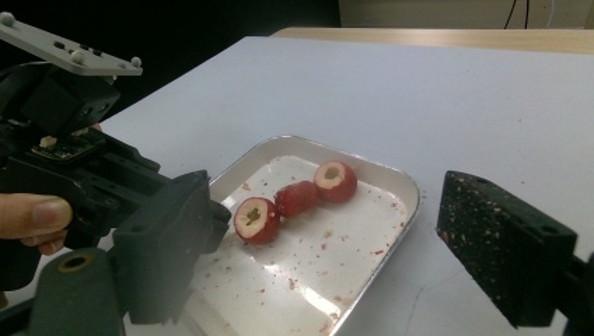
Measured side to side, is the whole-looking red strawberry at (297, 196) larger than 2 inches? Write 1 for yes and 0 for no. 0
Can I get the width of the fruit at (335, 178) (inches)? 1.1
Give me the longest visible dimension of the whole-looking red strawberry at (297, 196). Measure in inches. 1.1
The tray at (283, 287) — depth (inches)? 7.0
